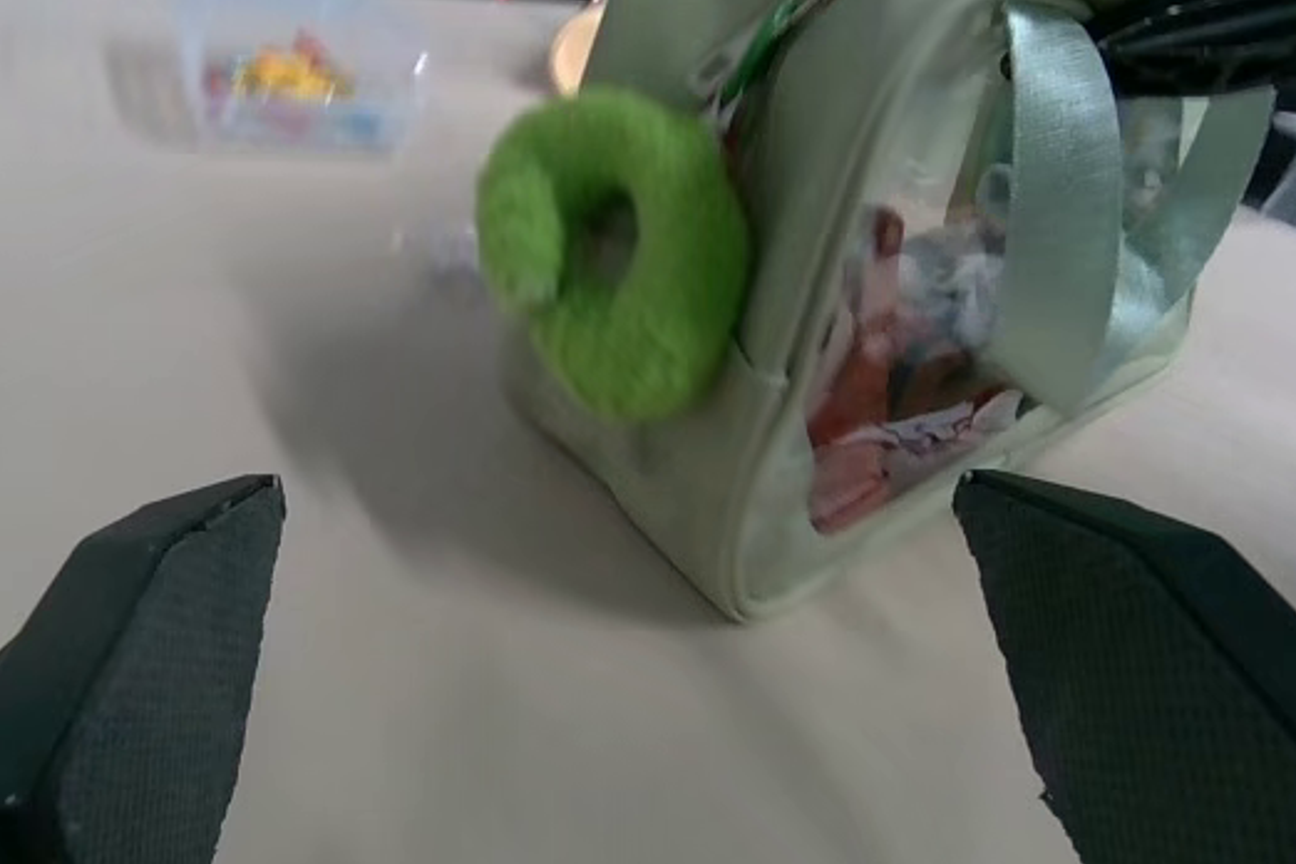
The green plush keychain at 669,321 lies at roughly 19.1 centimeters from the camera.
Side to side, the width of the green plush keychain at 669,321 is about 5.3 centimeters.
